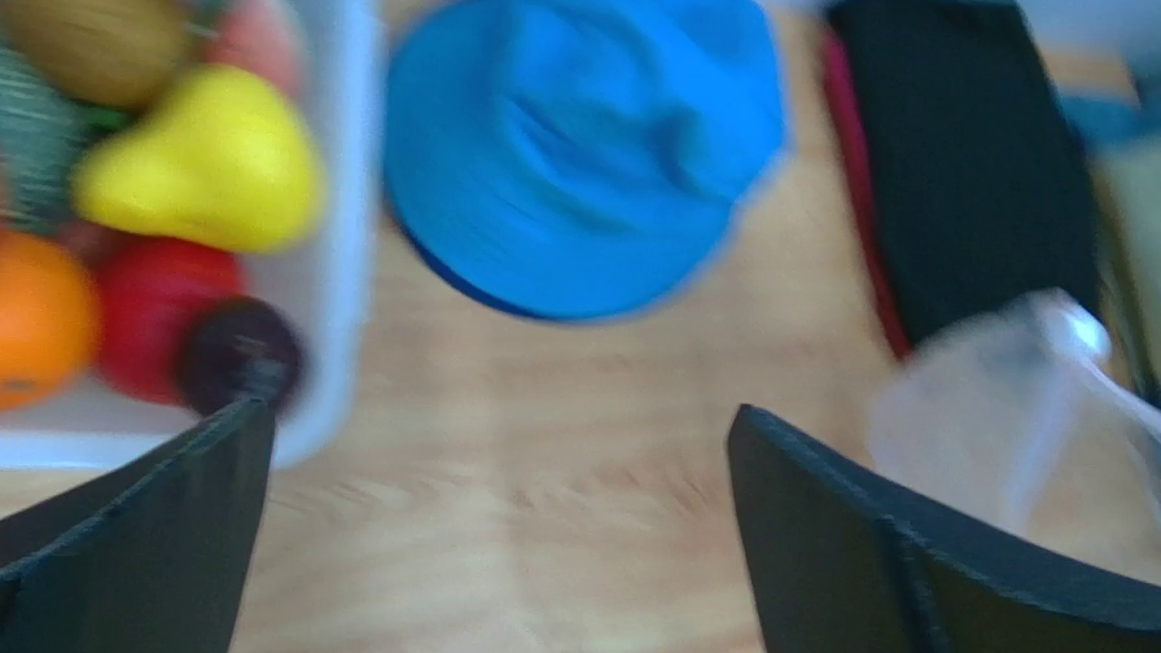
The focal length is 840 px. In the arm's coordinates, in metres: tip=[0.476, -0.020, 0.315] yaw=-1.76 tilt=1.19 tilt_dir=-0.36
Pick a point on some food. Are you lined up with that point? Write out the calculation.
Food: pixel (200, 160)
Spot straight below the gripper: (272, 514)
Offset right in the picture ≈ -0.054 m
Offset up in the picture ≈ 0.120 m
Picture right, in the arm's axes = (cos(yaw), sin(yaw)) = (cos(-1.76), sin(-1.76)) = (-0.188, -0.982)
Picture up, in the arm's axes = (-sin(yaw), cos(yaw)) = (0.982, -0.188)
Move = offset right × picture right + offset up × picture up = -0.054 × (-0.188, -0.982) + 0.120 × (0.982, -0.188) = (0.128, 0.030) m
New position = tip + move = (0.476, -0.020) + (0.128, 0.030) = (0.604, 0.010) m
Length of the move = √(0.128² + 0.030²) = 0.131 m
Lined up (within 0.02 m)? 0.131 ≥ 0.02, so no
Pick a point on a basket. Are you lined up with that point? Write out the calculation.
Basket: pixel (334, 236)
Spot straight below the gripper: (272, 514)
Offset right in the picture ≈ 0.002 m
Offset up in the picture ≈ 0.106 m
Picture right, in the arm's axes = (cos(yaw), sin(yaw)) = (cos(-1.76), sin(-1.76)) = (-0.188, -0.982)
Picture up, in the arm's axes = (-sin(yaw), cos(yaw)) = (0.982, -0.188)
Move = offset right × picture right + offset up × picture up = 0.002 × (-0.188, -0.982) + 0.106 × (0.982, -0.188) = (0.104, -0.022) m
New position = tip + move = (0.476, -0.020) + (0.104, -0.022) = (0.580, -0.042) m
Length of the move = √(0.104² + (-0.022)²) = 0.106 m
Lined up (within 0.02 m)? 0.106 ≥ 0.02, so no
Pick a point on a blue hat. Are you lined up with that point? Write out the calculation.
Blue hat: pixel (578, 139)
Spot straight below the gripper: (272, 514)
Offset right in the picture ≈ 0.122 m
Offset up in the picture ≈ 0.182 m
Picture right, in the arm's axes = (cos(yaw), sin(yaw)) = (cos(-1.76), sin(-1.76)) = (-0.188, -0.982)
Picture up, in the arm's axes = (-sin(yaw), cos(yaw)) = (0.982, -0.188)
Move = offset right × picture right + offset up × picture up = 0.122 × (-0.188, -0.982) + 0.182 × (0.982, -0.188) = (0.156, -0.154) m
New position = tip + move = (0.476, -0.020) + (0.156, -0.154) = (0.632, -0.174) m
Length of the move = √(0.156² + (-0.154)²) = 0.219 m
Lined up (within 0.02 m)? 0.219 ≥ 0.02, so no
